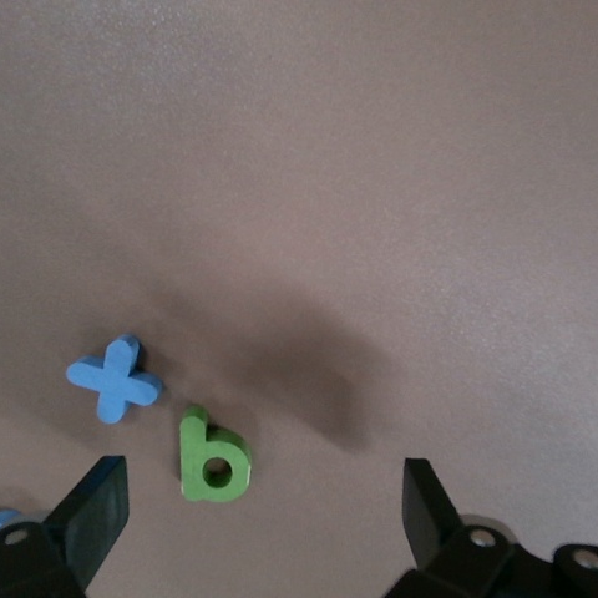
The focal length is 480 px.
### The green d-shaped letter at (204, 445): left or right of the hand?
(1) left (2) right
1

